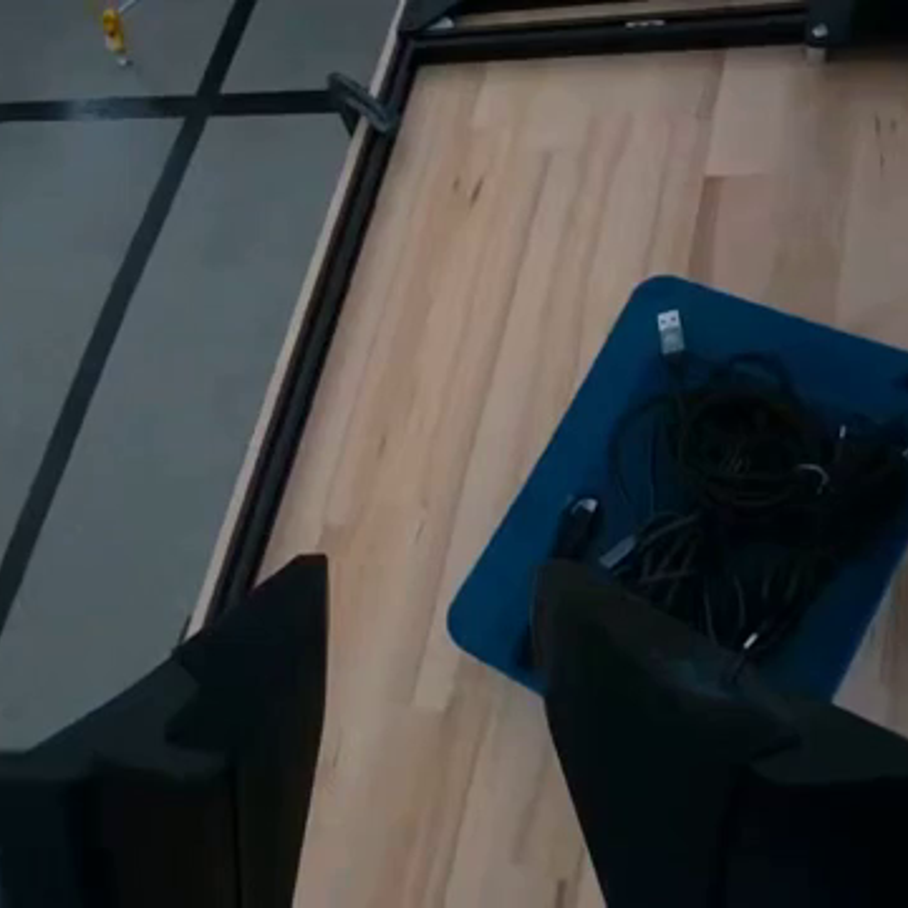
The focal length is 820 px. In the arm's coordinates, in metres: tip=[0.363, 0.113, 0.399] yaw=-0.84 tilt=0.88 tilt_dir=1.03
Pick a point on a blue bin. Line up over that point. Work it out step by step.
Blue bin: pixel (846, 366)
Going straight down, the gripper lands at: (644, 815)
Offset right in the picture ~ 0.148 m
Offset up in the picture ~ 0.225 m
Picture right, in the arm's axes = (cos(yaw), sin(yaw)) = (cos(-0.84), sin(-0.84)) = (0.667, -0.745)
Picture up, in the arm's axes = (-sin(yaw), cos(yaw)) = (0.745, 0.667)
Move = offset right * picture right + offset up * picture up = 0.148 * (0.667, -0.745) + 0.225 * (0.745, 0.667) = (0.266, 0.040) m
Goal = tip + move = (0.363, 0.113) + (0.266, 0.040) = (0.629, 0.153) m
Distance to move = sqrt(0.266**2 + 0.040**2) = 0.269 m
Already lined up (within 0.02 m)? 0.269 >= 0.02, so no
